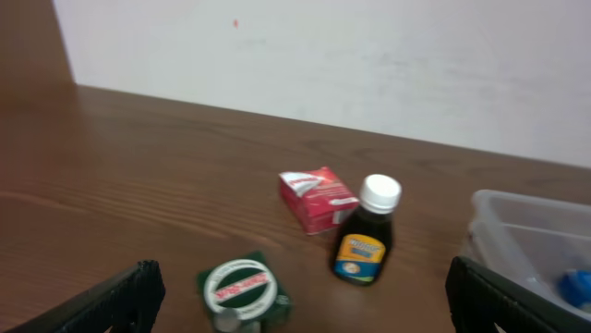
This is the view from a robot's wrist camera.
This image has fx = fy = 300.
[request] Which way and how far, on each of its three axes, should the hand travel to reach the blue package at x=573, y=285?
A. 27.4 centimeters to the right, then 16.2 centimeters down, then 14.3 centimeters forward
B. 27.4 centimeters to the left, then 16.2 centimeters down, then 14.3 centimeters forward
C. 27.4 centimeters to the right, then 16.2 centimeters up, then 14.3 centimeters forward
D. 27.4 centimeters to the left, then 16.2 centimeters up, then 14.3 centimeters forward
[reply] A
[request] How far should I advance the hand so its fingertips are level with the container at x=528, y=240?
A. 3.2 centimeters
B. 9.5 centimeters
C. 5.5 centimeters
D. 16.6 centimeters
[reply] D
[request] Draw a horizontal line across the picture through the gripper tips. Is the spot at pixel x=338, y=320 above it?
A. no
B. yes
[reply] A
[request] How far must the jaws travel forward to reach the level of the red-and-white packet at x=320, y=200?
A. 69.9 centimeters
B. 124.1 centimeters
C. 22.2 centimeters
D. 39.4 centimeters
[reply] C
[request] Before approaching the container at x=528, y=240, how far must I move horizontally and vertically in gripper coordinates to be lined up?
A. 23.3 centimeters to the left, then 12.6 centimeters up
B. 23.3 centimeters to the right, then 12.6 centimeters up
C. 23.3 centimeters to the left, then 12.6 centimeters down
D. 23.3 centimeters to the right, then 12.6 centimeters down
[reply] D
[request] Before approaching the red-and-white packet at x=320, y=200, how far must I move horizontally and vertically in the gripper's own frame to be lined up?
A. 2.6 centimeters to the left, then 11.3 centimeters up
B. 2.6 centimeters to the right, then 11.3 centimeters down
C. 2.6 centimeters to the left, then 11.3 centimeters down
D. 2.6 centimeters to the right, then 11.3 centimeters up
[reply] B
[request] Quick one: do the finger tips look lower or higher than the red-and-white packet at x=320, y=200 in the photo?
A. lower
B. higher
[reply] A
